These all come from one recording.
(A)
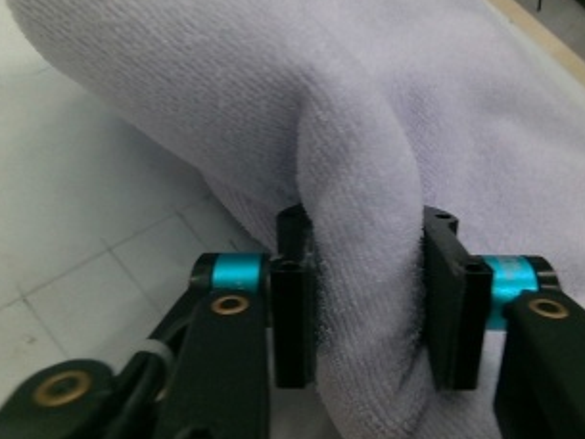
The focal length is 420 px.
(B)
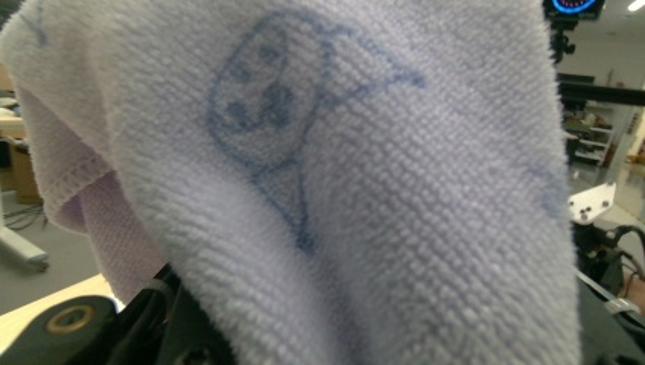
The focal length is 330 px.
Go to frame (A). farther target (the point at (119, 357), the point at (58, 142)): The point at (58, 142)
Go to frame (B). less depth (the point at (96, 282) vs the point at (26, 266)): The point at (96, 282)
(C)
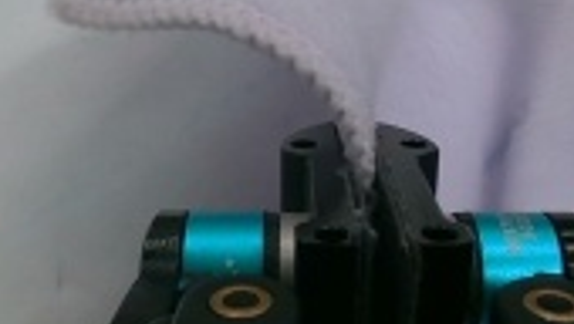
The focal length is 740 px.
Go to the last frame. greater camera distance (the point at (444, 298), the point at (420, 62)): The point at (420, 62)
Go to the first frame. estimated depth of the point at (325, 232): 0.08 metres
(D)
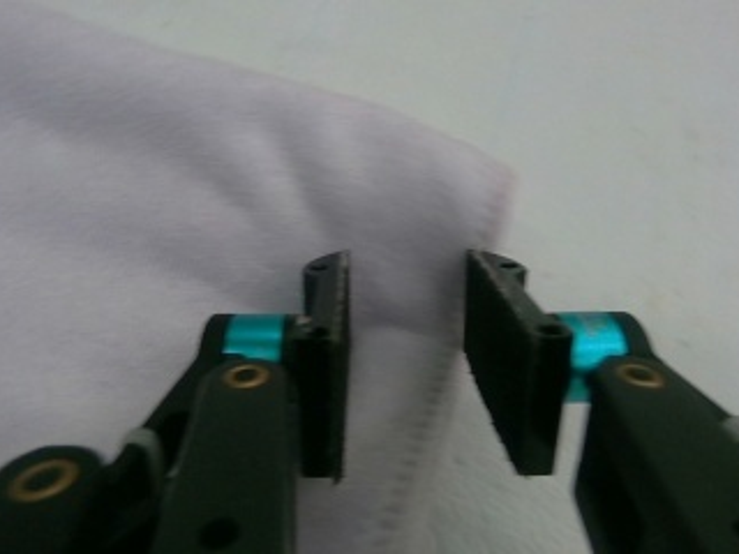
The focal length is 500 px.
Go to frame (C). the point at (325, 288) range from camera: 0.08 metres
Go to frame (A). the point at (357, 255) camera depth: 0.08 metres
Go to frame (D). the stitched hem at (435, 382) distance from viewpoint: 0.10 metres
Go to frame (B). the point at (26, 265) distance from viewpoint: 1.39 metres
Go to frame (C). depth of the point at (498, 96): 0.14 metres
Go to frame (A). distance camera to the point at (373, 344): 0.08 metres
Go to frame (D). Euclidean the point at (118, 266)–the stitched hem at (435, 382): 0.08 metres
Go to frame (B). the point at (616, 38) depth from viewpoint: 2.41 metres
